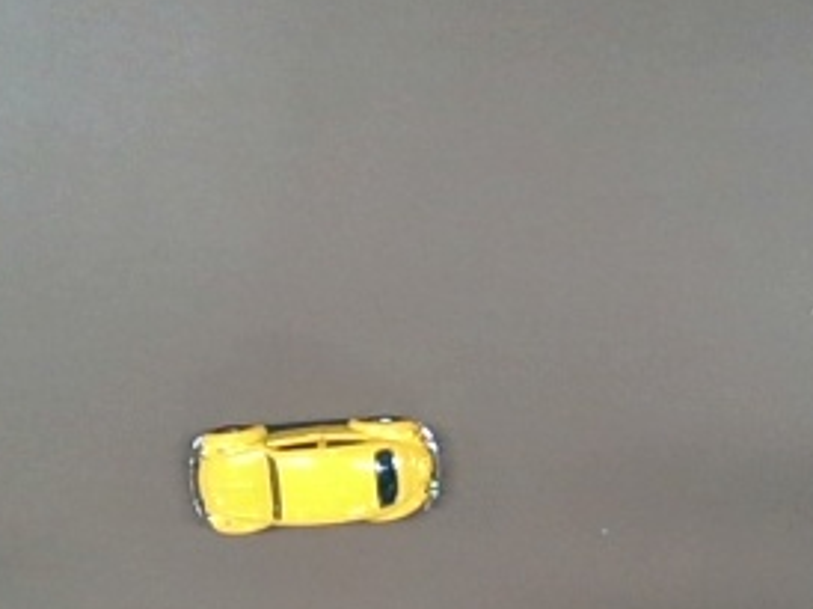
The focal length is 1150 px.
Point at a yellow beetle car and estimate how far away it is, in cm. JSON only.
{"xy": [342, 470], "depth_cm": 49.6}
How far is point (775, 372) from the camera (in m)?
0.530
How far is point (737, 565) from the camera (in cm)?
54.5
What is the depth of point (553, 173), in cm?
51.5
